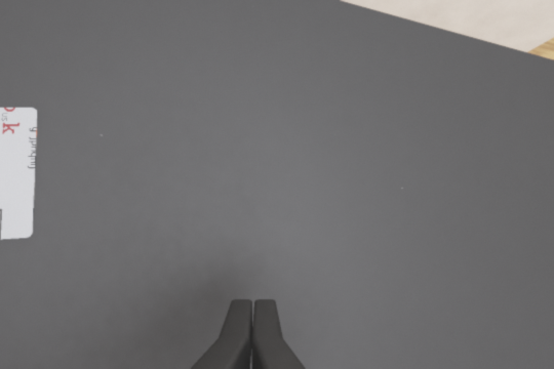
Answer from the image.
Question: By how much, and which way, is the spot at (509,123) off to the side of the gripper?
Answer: right 22.9 cm

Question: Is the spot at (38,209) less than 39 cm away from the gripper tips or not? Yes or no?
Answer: yes

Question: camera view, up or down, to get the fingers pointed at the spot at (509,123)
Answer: up

